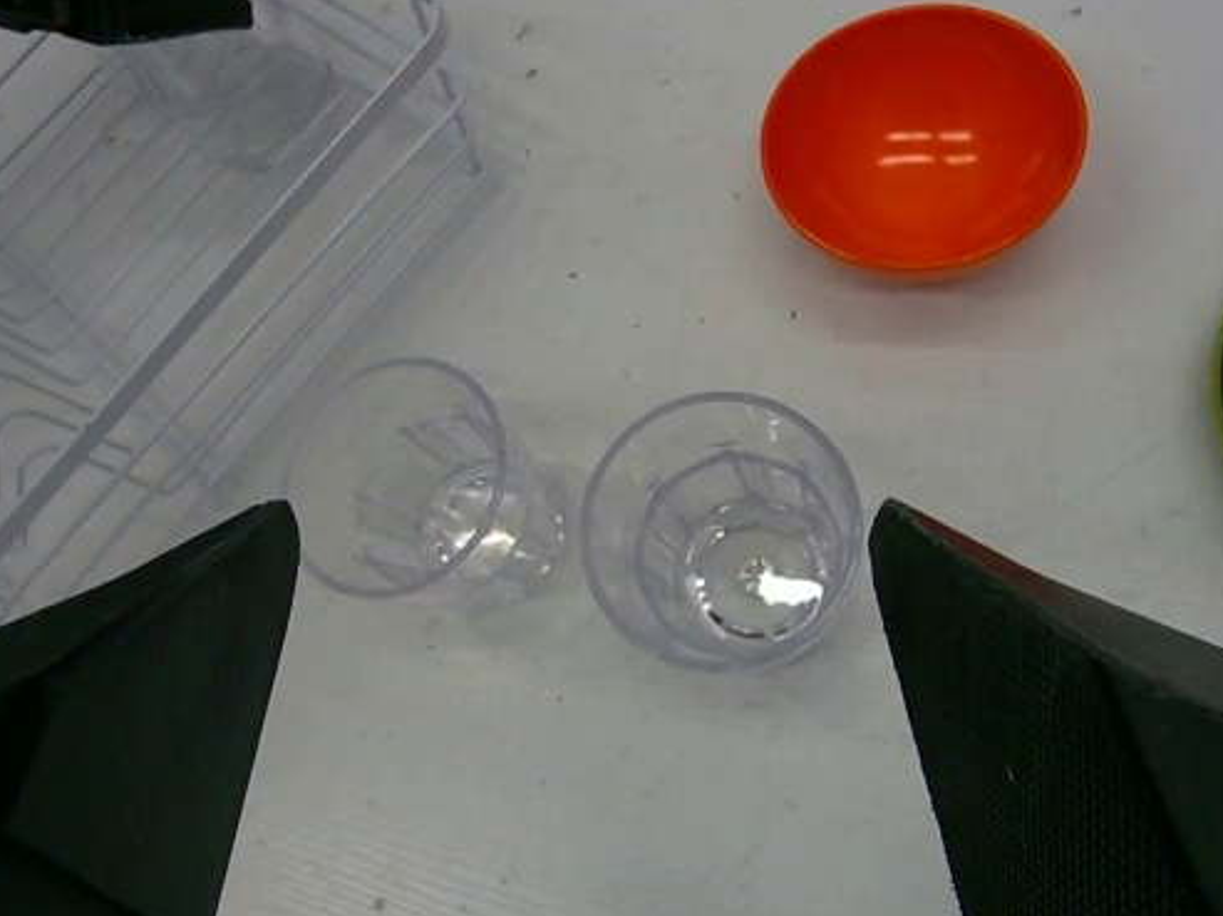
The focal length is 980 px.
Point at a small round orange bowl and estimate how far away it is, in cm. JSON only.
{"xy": [926, 132], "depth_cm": 37.5}
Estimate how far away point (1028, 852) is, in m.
0.097
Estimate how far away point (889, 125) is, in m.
0.378
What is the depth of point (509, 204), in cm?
45.7
